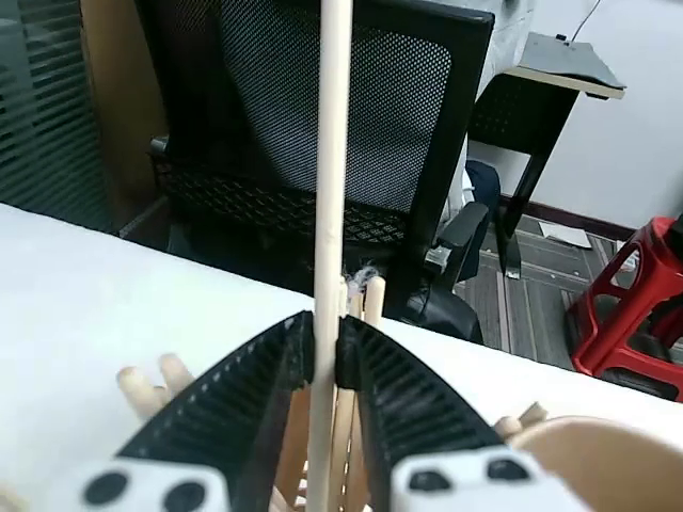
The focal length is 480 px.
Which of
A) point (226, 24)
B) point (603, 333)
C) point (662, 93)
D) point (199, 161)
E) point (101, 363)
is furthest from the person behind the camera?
point (662, 93)

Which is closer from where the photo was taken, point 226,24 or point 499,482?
point 499,482

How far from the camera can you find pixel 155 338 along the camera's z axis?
353 mm

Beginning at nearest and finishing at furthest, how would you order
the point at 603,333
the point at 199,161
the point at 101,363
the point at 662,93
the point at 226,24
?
the point at 101,363 < the point at 226,24 < the point at 199,161 < the point at 603,333 < the point at 662,93

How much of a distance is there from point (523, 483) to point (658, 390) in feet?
4.797

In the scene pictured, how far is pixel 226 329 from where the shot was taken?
1.211 ft

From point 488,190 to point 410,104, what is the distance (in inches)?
22.41

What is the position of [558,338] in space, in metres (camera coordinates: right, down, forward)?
(0.618, 0.244, 1.355)

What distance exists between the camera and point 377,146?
0.580 metres

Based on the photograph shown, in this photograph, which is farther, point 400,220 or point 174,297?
point 400,220

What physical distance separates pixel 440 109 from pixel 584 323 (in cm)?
102.8

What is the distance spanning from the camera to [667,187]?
5.349ft

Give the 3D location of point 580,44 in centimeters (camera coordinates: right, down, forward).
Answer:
(72.3, -61.2, 144.6)

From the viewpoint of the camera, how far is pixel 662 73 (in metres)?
1.449

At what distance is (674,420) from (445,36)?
39.0 centimetres

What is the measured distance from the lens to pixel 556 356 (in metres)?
1.301

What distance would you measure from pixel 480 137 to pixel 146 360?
1334 mm

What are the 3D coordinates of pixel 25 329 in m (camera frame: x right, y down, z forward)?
(-0.219, 0.055, 0.344)

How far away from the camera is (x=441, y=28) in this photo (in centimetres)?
47.8

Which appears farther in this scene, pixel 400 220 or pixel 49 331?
pixel 400 220

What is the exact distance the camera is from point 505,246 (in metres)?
1.556

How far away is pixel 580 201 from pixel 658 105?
0.385 m

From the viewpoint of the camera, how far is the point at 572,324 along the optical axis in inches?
55.27
